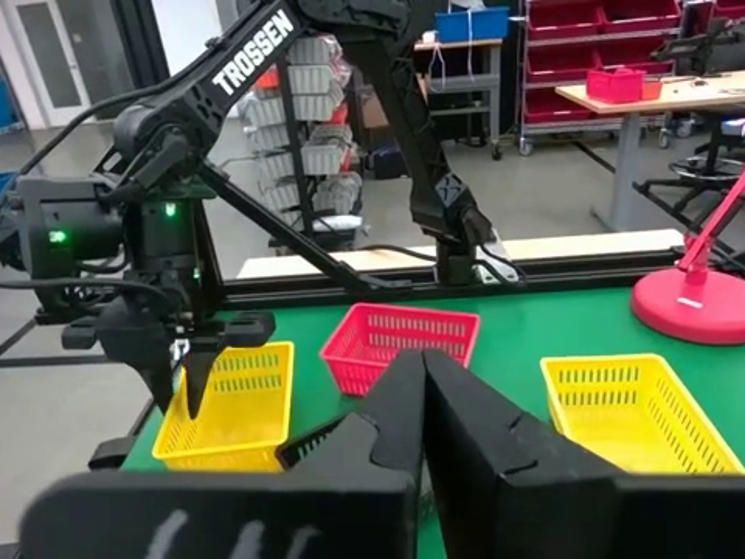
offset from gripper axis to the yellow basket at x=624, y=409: 224 millimeters right / 219 millimeters down
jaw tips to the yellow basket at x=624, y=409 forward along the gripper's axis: 298 millimeters
